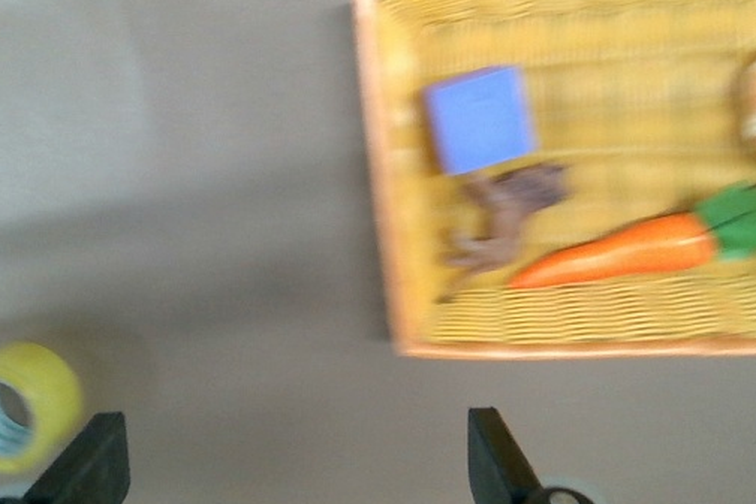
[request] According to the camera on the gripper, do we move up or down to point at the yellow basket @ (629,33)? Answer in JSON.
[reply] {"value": "up"}
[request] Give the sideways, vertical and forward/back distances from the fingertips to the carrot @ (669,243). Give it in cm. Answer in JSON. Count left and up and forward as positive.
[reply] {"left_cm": -25.8, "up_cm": 0.3, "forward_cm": 26.1}
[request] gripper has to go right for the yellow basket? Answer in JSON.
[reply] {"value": true}
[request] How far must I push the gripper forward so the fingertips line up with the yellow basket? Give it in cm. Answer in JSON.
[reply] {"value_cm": 28.8}
